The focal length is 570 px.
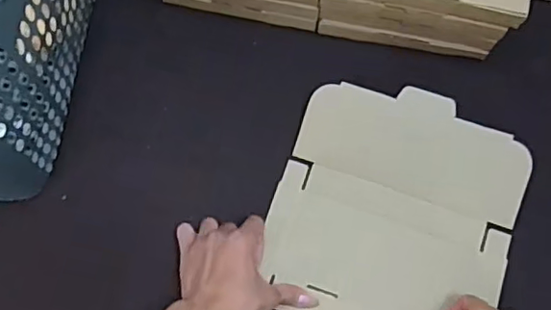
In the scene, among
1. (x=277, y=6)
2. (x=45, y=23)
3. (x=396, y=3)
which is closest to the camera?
(x=45, y=23)

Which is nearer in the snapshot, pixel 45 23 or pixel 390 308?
pixel 45 23

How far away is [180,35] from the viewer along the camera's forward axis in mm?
741

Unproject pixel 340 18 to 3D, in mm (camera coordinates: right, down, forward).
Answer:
(79, -165, 679)

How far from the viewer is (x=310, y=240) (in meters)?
0.66

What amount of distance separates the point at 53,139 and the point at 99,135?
0.09m

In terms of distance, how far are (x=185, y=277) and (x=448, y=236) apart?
290mm

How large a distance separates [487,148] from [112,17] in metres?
0.49

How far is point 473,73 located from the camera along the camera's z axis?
29.77 inches

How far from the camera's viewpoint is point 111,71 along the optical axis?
737 mm

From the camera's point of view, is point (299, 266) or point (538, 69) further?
point (538, 69)

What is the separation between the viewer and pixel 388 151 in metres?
0.66

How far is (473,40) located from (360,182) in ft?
0.68

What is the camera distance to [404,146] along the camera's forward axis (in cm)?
65.1

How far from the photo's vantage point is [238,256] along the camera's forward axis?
0.56 metres

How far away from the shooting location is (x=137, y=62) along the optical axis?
2.426ft

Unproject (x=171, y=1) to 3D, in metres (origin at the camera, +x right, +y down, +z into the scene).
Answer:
(-0.136, -0.201, 0.727)

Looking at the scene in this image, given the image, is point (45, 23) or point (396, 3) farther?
point (396, 3)

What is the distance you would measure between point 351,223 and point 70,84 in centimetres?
35.5

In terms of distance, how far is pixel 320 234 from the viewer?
658 mm

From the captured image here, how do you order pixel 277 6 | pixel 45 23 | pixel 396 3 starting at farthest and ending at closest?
pixel 277 6 → pixel 396 3 → pixel 45 23

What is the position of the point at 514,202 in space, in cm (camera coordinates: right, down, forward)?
(26.1, 5.0, 64.0)

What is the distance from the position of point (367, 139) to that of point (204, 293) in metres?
0.25
